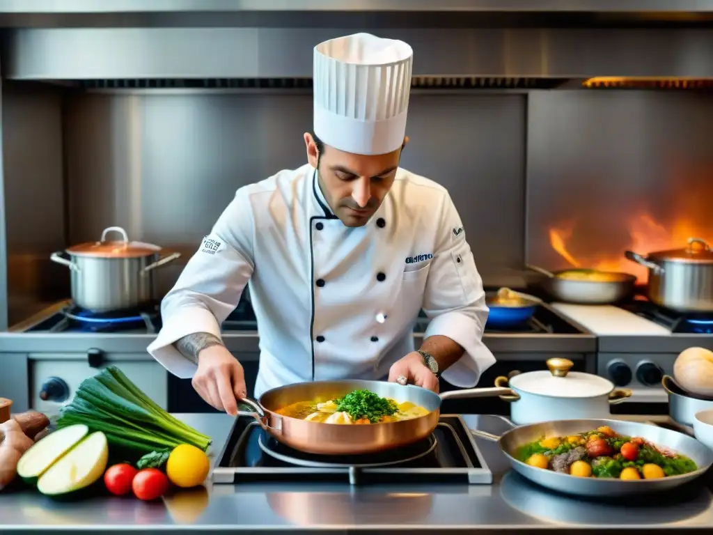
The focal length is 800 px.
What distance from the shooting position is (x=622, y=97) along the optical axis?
3.76 metres

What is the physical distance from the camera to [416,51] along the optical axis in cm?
320

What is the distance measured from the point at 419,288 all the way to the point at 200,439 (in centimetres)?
97

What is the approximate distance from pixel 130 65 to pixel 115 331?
1070 mm

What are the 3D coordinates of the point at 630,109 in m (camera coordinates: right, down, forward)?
(1.29, -0.74, 3.77)

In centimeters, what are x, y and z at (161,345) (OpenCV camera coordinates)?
(-52, 21, 214)

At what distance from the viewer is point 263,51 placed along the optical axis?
3207 millimetres

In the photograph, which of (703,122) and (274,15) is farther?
(703,122)

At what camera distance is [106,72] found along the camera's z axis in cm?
326

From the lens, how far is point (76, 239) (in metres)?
3.85

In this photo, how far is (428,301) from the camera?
8.34 ft

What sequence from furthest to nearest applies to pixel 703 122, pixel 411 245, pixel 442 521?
1. pixel 703 122
2. pixel 411 245
3. pixel 442 521

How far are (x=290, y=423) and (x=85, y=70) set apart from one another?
2208 millimetres

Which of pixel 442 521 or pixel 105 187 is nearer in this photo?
pixel 442 521

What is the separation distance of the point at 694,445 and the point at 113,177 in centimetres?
294

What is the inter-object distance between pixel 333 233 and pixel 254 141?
1.52 m

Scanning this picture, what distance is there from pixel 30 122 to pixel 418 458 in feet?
8.30

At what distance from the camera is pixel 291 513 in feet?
4.90

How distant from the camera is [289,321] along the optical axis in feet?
8.24

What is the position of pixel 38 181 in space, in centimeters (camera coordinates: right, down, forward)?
(-140, -38, 353)

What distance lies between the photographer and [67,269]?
376 cm

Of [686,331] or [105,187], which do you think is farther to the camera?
[105,187]

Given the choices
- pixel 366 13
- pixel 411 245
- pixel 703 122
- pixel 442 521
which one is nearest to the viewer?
pixel 442 521
